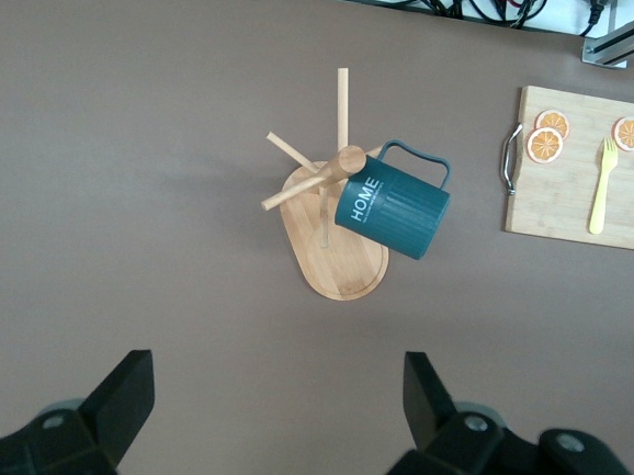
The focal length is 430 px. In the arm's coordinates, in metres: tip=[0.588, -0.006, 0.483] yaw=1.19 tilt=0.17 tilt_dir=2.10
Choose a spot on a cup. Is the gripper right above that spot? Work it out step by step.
Cup: pixel (395, 206)
Where the gripper would land: (265, 273)
Error right in the image ≈ 0.123 m
Error up in the image ≈ 0.082 m
Image right, in the arm's axes = (cos(yaw), sin(yaw)) = (cos(1.19), sin(1.19)) = (0.372, 0.928)
Image up, in the arm's axes = (-sin(yaw), cos(yaw)) = (-0.928, 0.372)
Move = error right * image right + error up * image up = 0.123 * (0.372, 0.928) + 0.082 * (-0.928, 0.372) = (-0.030, 0.145) m
New position = tip + move = (0.588, -0.006) + (-0.030, 0.145) = (0.558, 0.139) m
Distance to move = sqrt((-0.030)^2 + 0.145^2) = 0.148 m
Lined up (within 0.02 m)? 0.148 >= 0.02, so no
